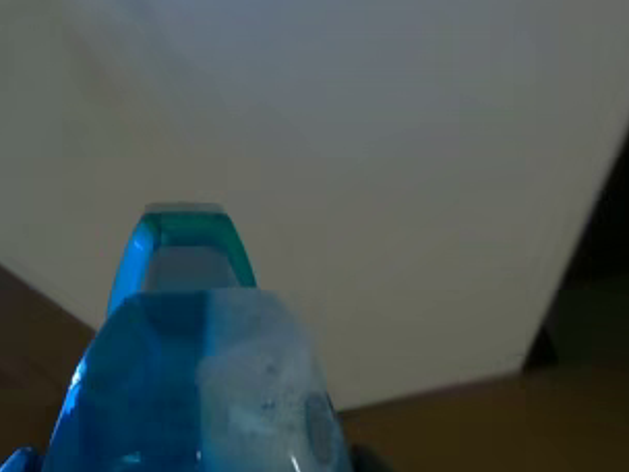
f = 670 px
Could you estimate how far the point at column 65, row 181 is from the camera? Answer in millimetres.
292 millimetres.
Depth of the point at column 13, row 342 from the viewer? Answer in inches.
14.2 inches.
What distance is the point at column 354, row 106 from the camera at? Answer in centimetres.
30.9 centimetres.
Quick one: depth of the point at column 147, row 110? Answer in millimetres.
268 millimetres.
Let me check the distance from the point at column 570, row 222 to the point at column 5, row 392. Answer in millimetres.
370 millimetres.
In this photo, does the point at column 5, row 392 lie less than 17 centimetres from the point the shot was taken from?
No.
